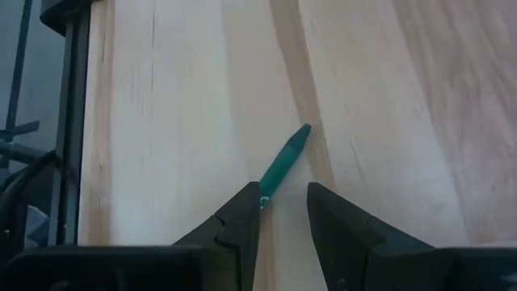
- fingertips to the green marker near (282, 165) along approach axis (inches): 0.4
